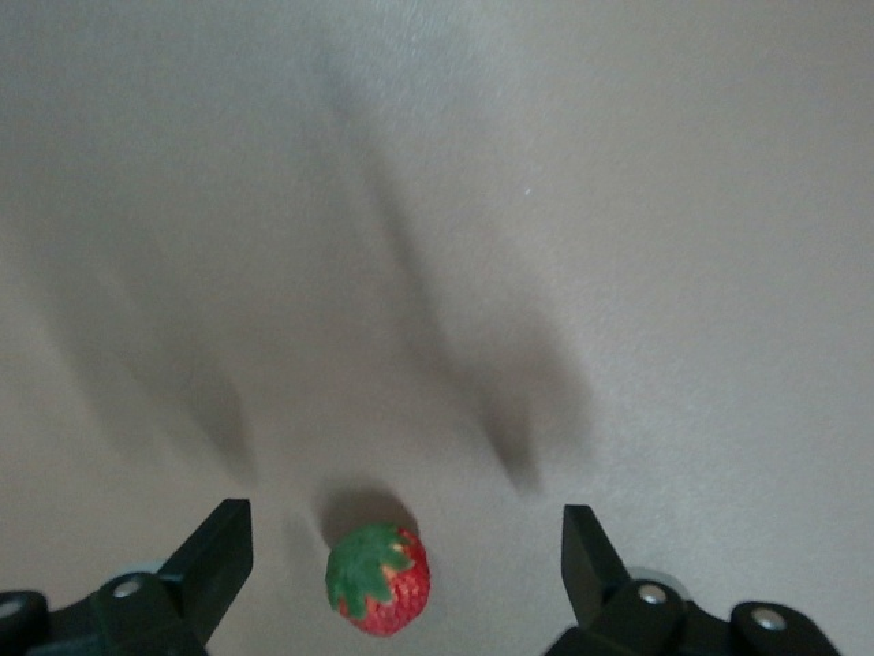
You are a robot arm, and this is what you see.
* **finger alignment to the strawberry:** left 0.8 centimetres / down 0.7 centimetres
